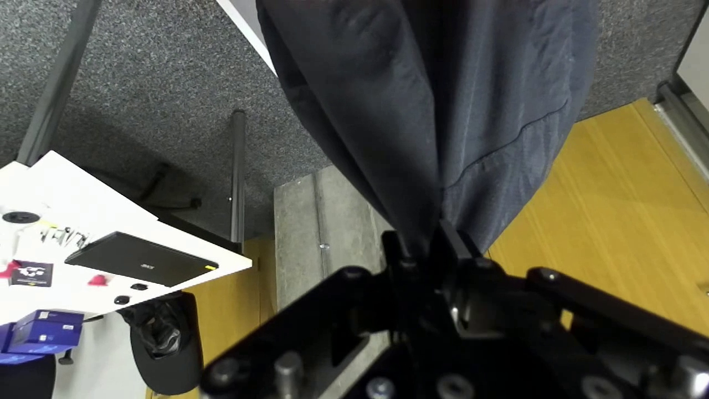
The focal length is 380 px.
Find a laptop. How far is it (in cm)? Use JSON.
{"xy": [124, 255], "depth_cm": 112.3}
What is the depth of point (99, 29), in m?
1.284
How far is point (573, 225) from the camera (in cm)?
190.5
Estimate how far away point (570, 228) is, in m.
1.903
